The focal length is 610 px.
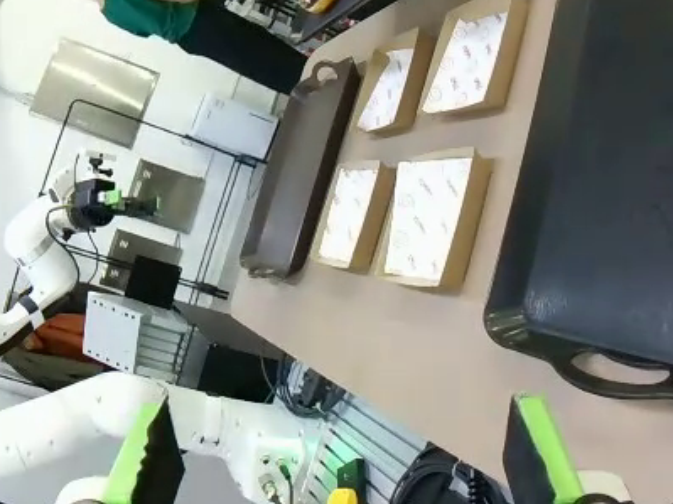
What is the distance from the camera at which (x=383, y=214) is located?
30.67 inches

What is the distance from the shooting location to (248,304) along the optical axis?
114.1 centimetres

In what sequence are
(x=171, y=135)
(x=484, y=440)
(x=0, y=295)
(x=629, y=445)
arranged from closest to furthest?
(x=629, y=445) → (x=484, y=440) → (x=0, y=295) → (x=171, y=135)

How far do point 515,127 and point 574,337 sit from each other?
23.9 cm

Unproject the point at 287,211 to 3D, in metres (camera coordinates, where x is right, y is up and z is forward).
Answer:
(-0.087, 0.072, 1.086)

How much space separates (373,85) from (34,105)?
3.548m

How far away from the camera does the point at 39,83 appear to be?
3.694m

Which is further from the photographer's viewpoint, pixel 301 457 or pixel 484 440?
pixel 301 457

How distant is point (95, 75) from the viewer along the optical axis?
12.656 ft

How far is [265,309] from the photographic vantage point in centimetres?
104.9

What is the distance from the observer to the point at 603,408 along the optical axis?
40.2 cm

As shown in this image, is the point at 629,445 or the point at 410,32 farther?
the point at 410,32

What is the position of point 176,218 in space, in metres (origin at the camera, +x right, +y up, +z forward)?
(-1.123, 0.235, 4.193)

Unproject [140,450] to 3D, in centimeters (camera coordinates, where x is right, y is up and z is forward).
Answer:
(-3.9, -4.0, 11.4)

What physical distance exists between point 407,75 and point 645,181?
1.412 ft

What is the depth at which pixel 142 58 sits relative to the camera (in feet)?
13.077

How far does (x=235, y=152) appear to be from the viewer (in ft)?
14.049

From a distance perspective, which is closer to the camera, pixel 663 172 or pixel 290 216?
pixel 663 172

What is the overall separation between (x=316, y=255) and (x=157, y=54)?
11.885 feet

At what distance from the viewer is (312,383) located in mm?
1076

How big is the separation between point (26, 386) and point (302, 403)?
3519 millimetres

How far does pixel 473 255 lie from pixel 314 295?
0.349 m

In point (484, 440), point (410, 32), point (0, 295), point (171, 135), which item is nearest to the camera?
point (484, 440)
